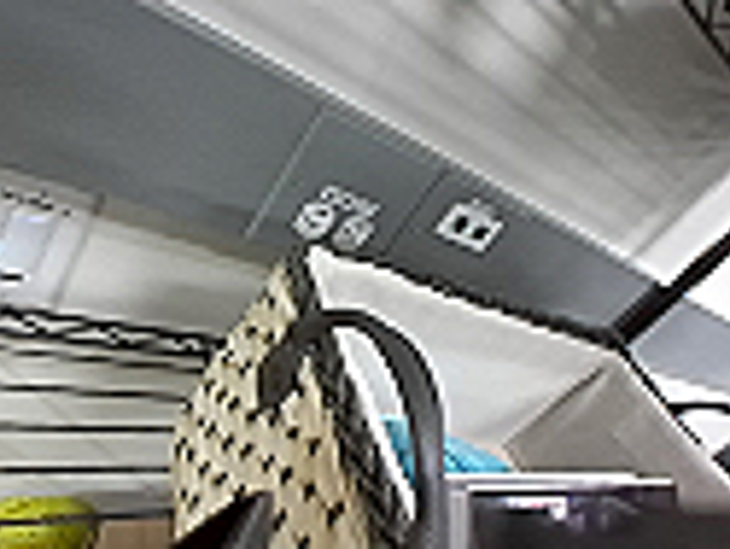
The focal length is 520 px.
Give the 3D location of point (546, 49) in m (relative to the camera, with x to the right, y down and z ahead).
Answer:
(0.158, -0.197, 0.473)

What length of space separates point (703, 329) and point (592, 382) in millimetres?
478

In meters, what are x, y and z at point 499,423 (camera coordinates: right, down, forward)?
(0.129, 0.144, 0.509)

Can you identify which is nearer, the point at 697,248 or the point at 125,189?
the point at 125,189

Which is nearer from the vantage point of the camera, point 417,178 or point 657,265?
point 417,178

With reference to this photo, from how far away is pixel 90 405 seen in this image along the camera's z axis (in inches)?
21.01

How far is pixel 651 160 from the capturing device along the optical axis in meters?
0.620

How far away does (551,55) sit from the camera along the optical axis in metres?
0.478

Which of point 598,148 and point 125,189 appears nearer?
point 125,189

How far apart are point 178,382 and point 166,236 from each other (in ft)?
0.646

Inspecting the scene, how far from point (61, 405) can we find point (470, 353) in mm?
415

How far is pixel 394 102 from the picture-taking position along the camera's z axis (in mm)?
446

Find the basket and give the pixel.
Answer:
(265,440)

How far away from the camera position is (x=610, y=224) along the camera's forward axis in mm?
667

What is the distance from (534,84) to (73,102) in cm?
38.4

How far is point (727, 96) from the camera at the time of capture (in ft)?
1.955

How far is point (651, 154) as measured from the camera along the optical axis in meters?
0.614

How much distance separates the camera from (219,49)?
0.329 metres
